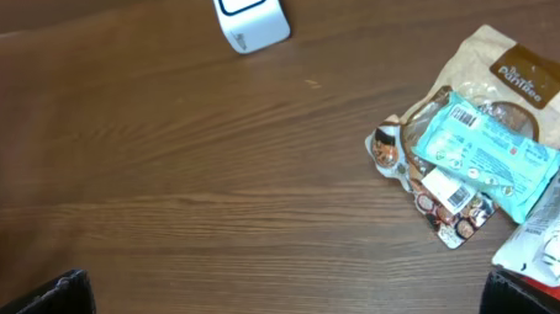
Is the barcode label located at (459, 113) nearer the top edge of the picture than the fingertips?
yes
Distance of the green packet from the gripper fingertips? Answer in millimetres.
379
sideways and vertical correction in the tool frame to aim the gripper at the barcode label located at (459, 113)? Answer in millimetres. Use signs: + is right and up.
(179, -72)
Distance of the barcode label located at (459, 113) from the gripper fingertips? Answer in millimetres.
374
